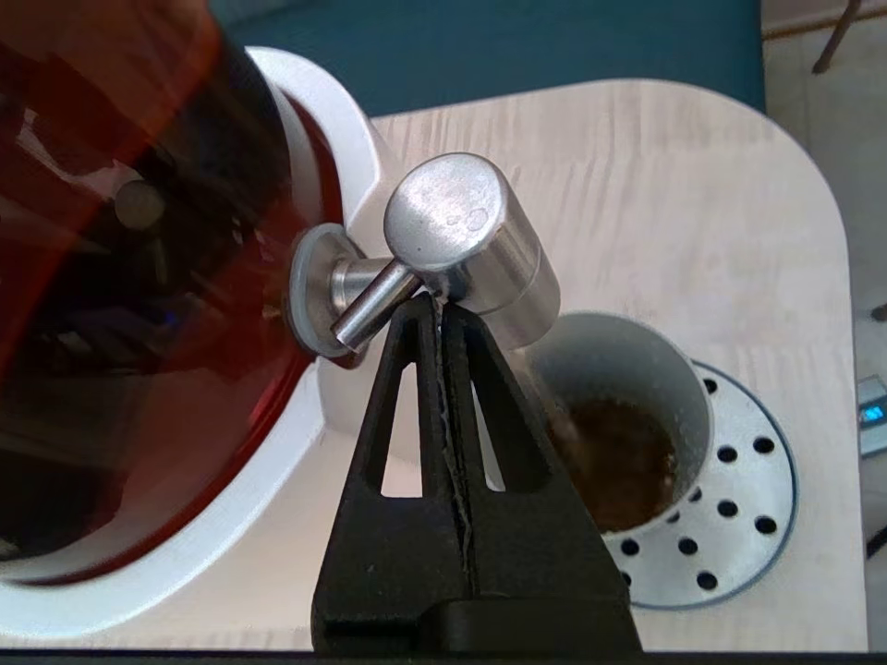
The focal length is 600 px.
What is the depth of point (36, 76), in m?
0.102
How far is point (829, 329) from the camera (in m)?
0.304
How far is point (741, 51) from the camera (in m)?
0.692
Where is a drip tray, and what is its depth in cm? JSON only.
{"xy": [695, 557], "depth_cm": 25.5}
